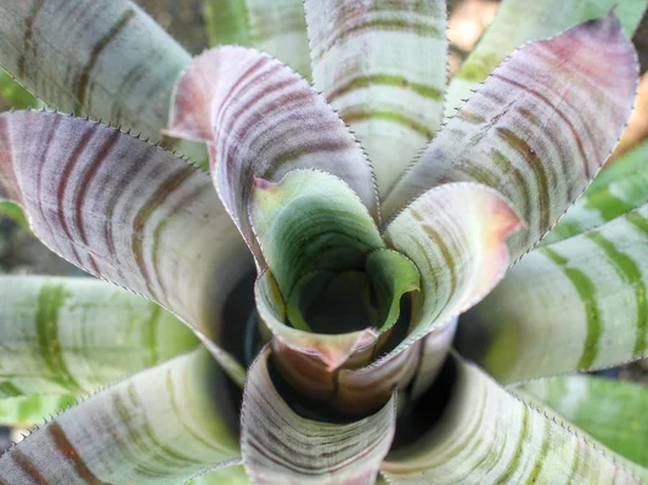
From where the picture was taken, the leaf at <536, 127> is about 58 centimeters away.
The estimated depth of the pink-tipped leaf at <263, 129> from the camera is 57 centimeters.
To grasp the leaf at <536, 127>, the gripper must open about 7 centimeters.
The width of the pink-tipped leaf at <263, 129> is 7 centimeters.
